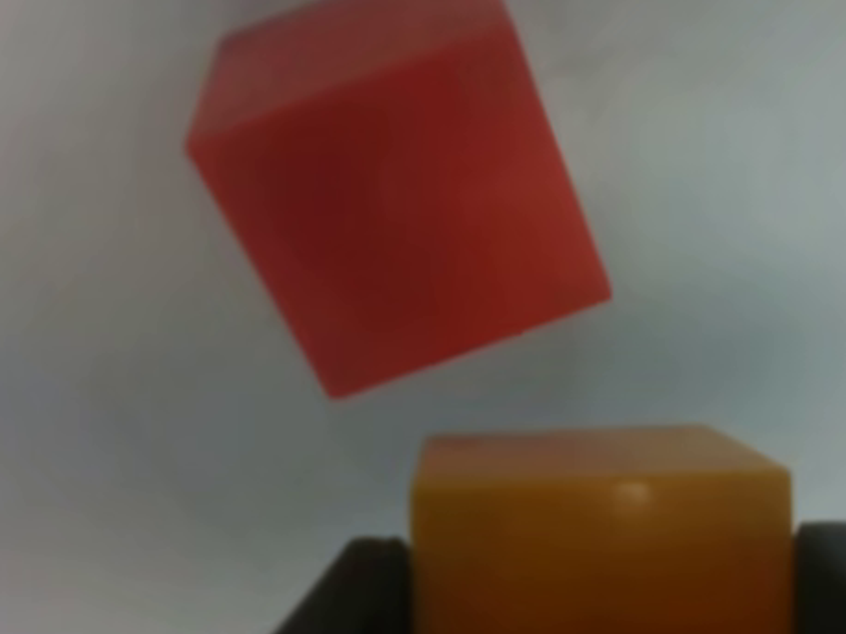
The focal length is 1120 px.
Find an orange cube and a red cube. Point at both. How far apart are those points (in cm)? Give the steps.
Orange cube: at (595, 570), depth ≈ 11.7 cm
Red cube: at (396, 191), depth ≈ 13.4 cm
Difference across the image ≈ 4.7 cm
Depth difference = 13.4 - 11.7 = 1.7 cm
Distance = √(difference across the image² + depth difference²) = √(4.7² + 1.7²) = 5.0 cm
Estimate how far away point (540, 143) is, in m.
0.135
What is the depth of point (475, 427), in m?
0.206
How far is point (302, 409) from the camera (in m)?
0.198
